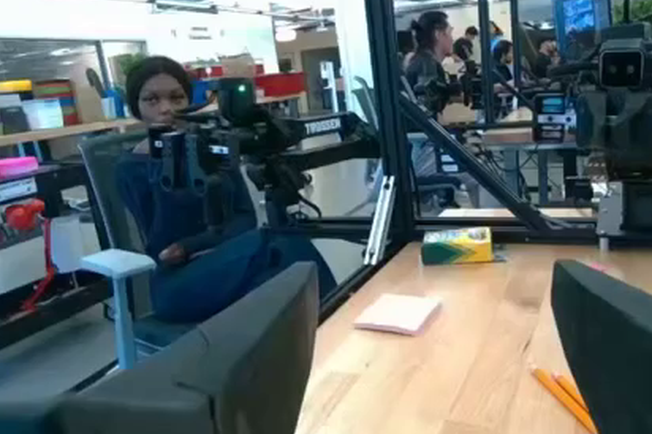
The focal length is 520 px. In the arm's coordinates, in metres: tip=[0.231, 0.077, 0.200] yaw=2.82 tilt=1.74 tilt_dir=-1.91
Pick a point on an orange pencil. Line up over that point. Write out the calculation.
Orange pencil: pixel (542, 373)
Spot straight below the gripper: below the image
Error right in the image ≈ 0.098 m
Error up in the image ≈ 0.306 m
Image right, in the arm's axes = (cos(yaw), sin(yaw)) = (cos(2.82), sin(2.82)) = (-0.949, 0.316)
Image up, in the arm's axes = (-sin(yaw), cos(yaw)) = (-0.316, -0.949)
Move = error right × image right + error up × image up = 0.098 × (-0.949, 0.316) + 0.306 × (-0.316, -0.949) = (-0.190, -0.259) m
Target = tip + move = (0.231, 0.077) + (-0.190, -0.259) = (0.041, -0.182) m
Distance to move = √((-0.190)² + (-0.259)²) = 0.321 m
Already lined up (within 0.02 m)? 0.321 ≥ 0.02, so no
